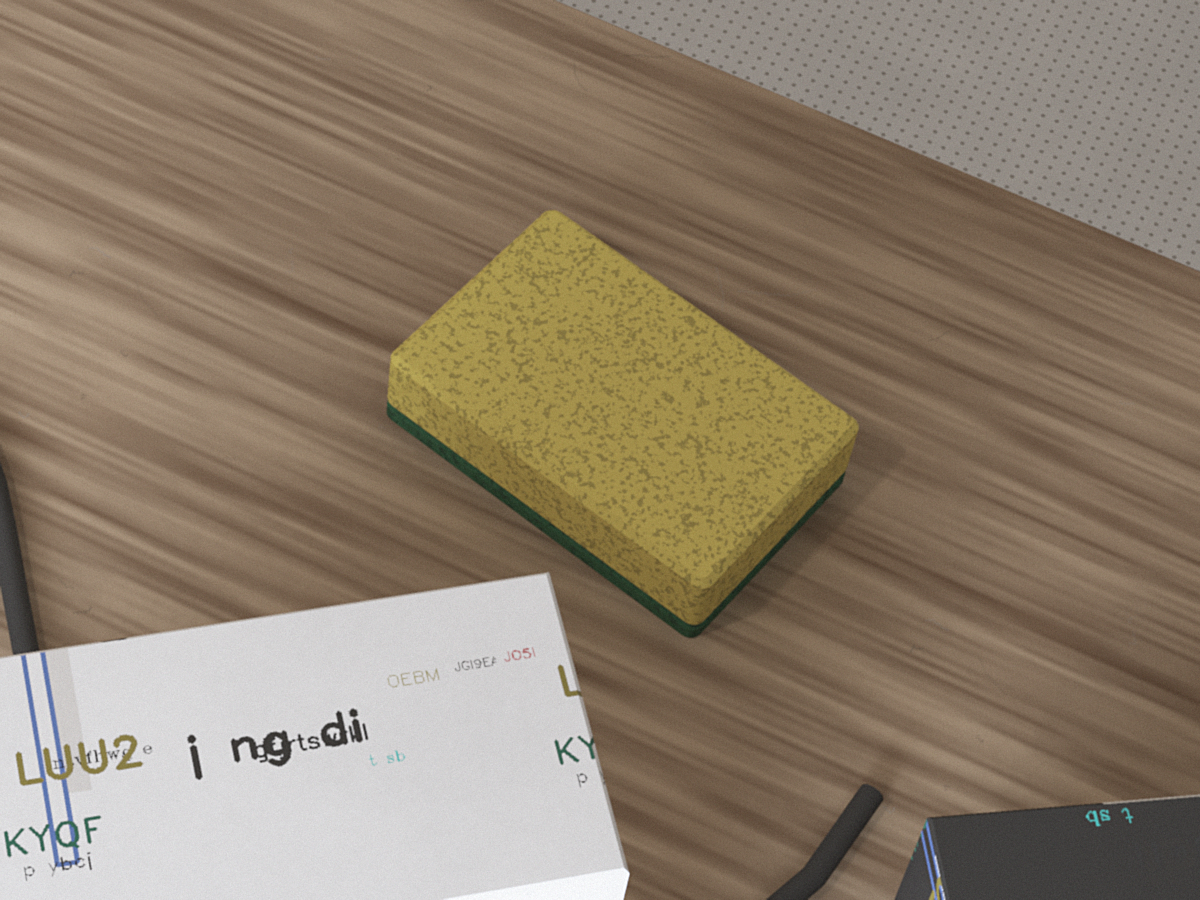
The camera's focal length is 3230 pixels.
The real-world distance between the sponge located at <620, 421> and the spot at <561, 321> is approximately 0.04 metres.
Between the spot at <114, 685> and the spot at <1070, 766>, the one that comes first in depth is the spot at <114, 685>.
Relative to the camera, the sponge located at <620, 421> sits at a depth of 0.85 metres.
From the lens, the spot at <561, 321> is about 0.87 metres away.
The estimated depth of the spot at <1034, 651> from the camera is 0.86 metres.
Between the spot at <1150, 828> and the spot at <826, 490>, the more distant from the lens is the spot at <826, 490>.
